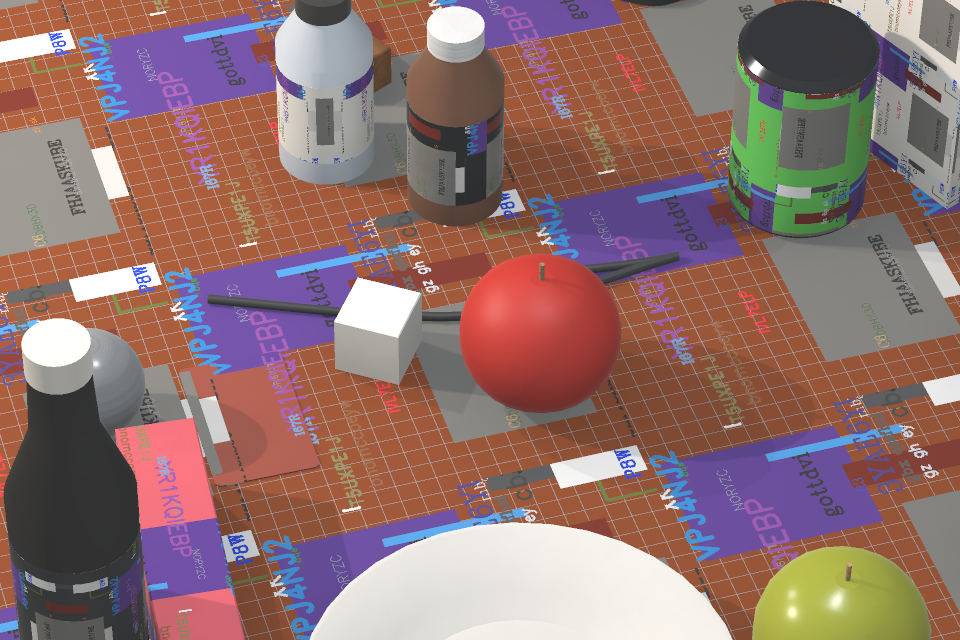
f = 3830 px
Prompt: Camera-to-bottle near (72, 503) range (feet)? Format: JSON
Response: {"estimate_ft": 5.6}

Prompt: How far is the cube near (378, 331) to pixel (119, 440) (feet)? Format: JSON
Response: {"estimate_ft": 0.5}

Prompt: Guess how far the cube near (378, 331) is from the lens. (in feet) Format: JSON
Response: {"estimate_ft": 6.4}

